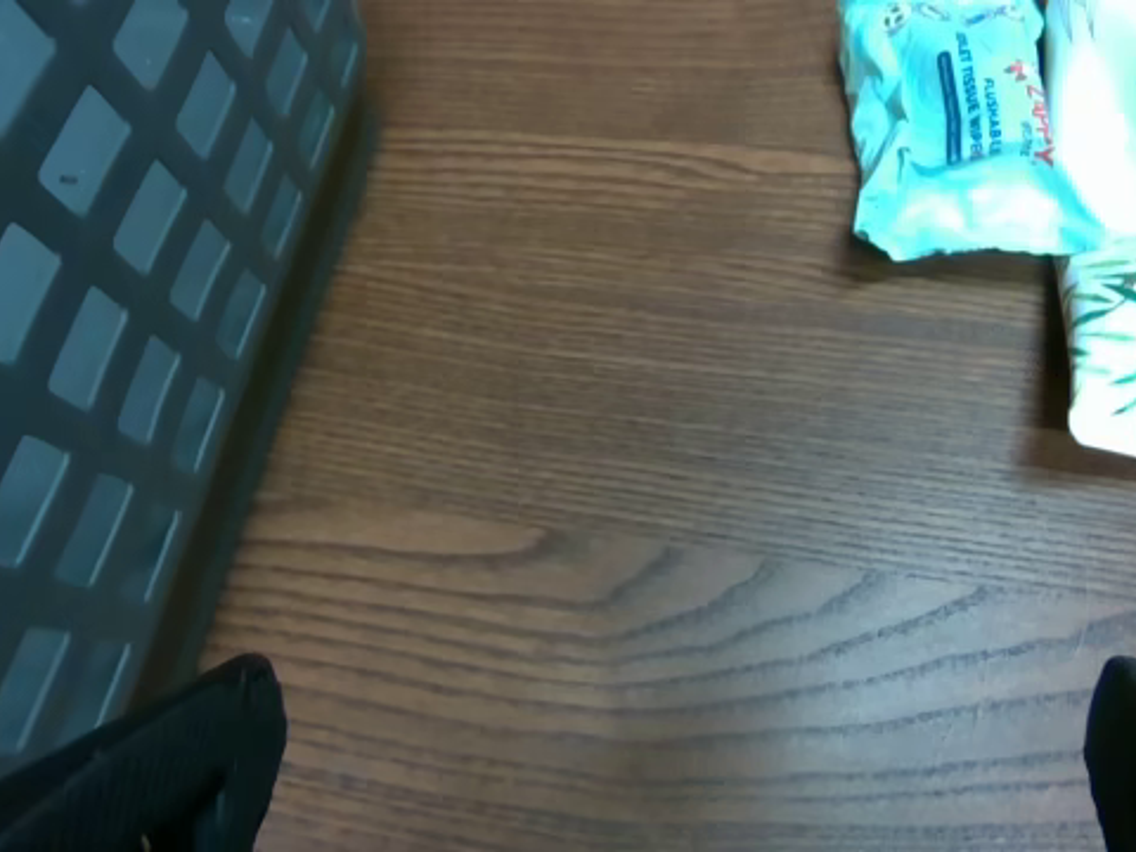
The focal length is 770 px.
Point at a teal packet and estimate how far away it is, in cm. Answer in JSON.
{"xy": [962, 185], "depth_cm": 24.5}
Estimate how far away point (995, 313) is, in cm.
26.1
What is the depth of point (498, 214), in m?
0.297
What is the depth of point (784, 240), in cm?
28.0
